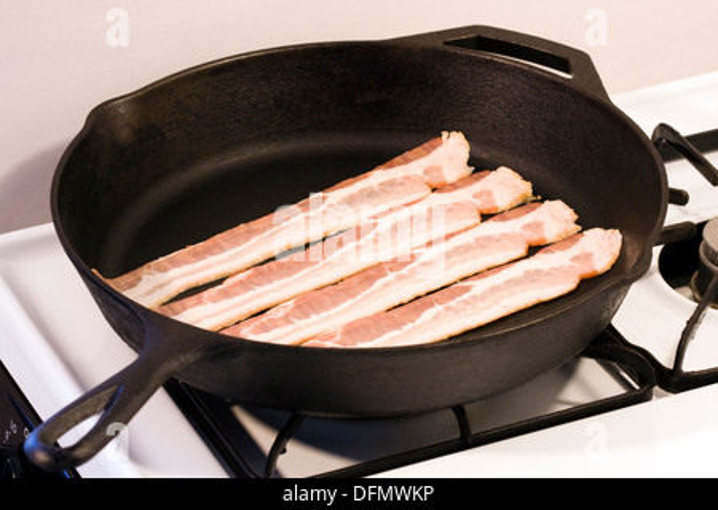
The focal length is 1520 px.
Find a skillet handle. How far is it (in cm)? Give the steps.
Position in the image: (520, 51)
Opposite edges: (396, 39), (597, 72)
Apparent span = sqrt((597 - 396)**2 + (72 - 39)**2) = 204 px
Real span ~ 10.9 cm
Distance from the camera = focal length * real span / apparent span = 1520 * 10.9 / 204 = 81.2 cm
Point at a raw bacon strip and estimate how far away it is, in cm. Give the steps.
Position in the image: (300, 222)
Opposite edges: (122, 292), (466, 152)
Apparent span = sqrt((466 - 122)**2 + (292 - 152)**2) = 371 px
Real span ~ 19.0 cm
Distance from the camera = focal length * real span / apparent span = 1520 * 19.0 / 371 = 77.8 cm
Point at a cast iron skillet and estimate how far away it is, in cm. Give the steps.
Position in the image: (313, 147)
Opposite edges: (74, 262), (653, 147)
Apparent span = sqrt((653 - 74)**2 + (262 - 147)**2) = 590 px
Real span ~ 30.7 cm
Distance from the camera = focal length * real span / apparent span = 1520 * 30.7 / 590 = 79.1 cm
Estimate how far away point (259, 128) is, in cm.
82.1
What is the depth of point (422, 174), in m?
0.804
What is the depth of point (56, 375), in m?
0.694
